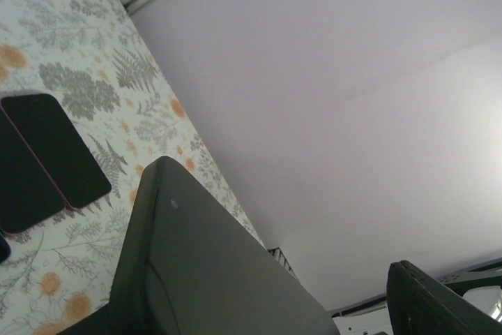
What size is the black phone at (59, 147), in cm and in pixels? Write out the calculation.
Real size: about 14.5 cm
Edges: (24, 95), (94, 200)
Size in the image = sqrt((94 - 24)^2 + (200 - 95)^2) = 126 px
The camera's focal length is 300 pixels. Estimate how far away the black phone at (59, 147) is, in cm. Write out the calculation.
Depth = focal length * real size / size in the image = 300 * 14.5 / 126 = 34.5 cm
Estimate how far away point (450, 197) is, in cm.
78.6
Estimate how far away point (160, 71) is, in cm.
68.4
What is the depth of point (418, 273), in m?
0.079
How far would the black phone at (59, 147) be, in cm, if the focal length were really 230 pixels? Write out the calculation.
Depth = focal length * real size / size in the image = 230 * 14.5 / 126 = 26.5 cm
